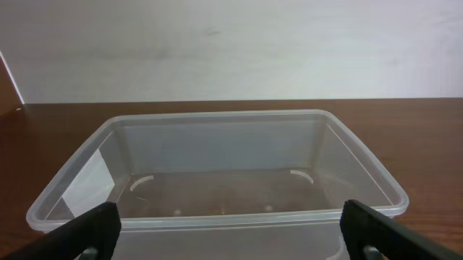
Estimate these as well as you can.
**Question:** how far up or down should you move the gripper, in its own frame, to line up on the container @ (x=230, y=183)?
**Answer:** 15.3 centimetres down

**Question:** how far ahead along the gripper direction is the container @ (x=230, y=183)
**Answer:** 20.9 centimetres

